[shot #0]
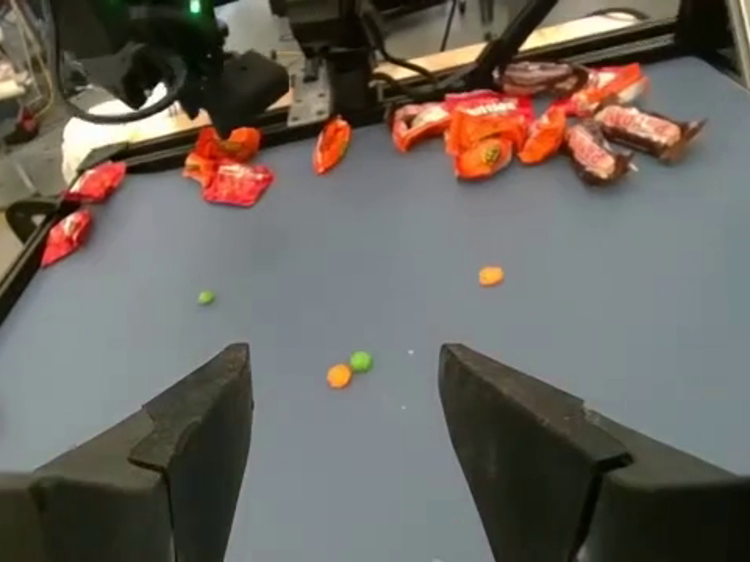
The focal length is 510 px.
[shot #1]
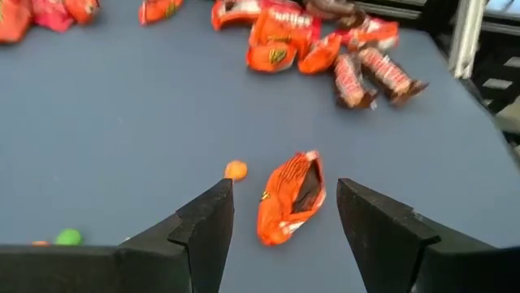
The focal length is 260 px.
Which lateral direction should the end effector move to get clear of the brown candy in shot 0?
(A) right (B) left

B

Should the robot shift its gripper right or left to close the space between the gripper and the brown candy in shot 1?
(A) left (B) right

B

